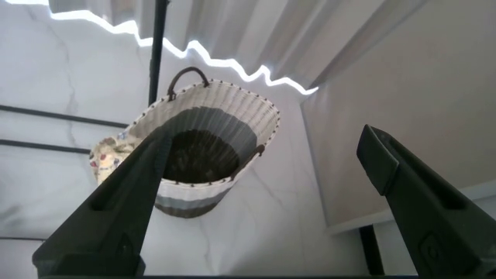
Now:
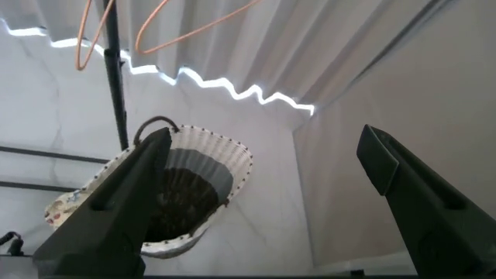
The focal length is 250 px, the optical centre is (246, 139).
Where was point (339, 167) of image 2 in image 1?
[350, 132]
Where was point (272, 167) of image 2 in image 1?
[283, 136]
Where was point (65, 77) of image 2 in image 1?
[75, 42]
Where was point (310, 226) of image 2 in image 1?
[321, 191]
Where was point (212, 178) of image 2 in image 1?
[233, 140]
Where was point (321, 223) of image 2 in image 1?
[333, 186]
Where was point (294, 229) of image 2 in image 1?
[307, 194]
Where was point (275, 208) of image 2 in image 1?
[288, 174]
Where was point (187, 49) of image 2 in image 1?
[199, 19]
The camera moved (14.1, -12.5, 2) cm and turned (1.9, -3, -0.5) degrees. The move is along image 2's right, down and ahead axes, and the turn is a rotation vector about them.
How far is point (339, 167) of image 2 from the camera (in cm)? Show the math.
Same point in image 1: (350, 132)
Lens distortion: small
With the camera's turn undone = (350, 132) rotated by (-1.9, 3, 0.5) degrees = (366, 141)
Shift in x = 366 − 339 = 27 px
Pixels from centre = 366 − 246 = 120 px
Depth = (focal length × move right − pixels from centre × move ahead) / shift = (250 × 14.1 − 120 × 2) / 27 = (3525 − 240) / 27 = 3285 / 27 = 121.7 cm
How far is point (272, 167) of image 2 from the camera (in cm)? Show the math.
Same point in image 1: (283, 136)
Lens distortion: small
With the camera's turn undone = (283, 136) rotated by (-1.9, 3, 0.5) degrees = (296, 145)
Shift in x = 296 − 272 = 24 px
Pixels from centre = 296 − 246 = 50 px
Depth = (focal length × move right − pixels from centre × move ahead) / shift = (250 × 14.1 − 50 × 2) / 24 = (3525 − 100) / 24 = 3425 / 24 = 142.7 cm
